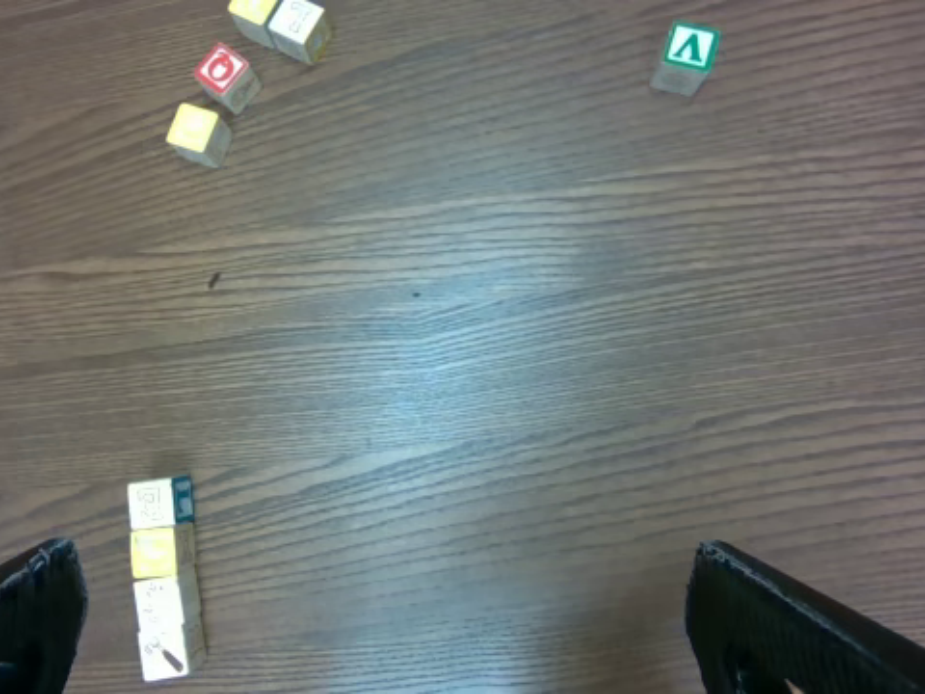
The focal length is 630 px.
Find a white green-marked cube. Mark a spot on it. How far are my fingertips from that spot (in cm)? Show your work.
Where the fingertips would meet: at (380, 574), depth ≈ 9.5 cm
White green-marked cube: at (685, 68), depth ≈ 38.0 cm
Forward = object depth - fingertip depth = 38.0 - 9.5 = 28.5 cm
Right of the fingertips ≈ 18.6 cm
Down from the fingertips ≈ -20.4 cm
Straight-line distance = √(forward² + right² + down²) = √(28.5² + 18.6² + (-20.4)²) = 39.7 cm
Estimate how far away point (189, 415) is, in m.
0.434
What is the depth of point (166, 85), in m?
0.465
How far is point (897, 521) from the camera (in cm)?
36.4
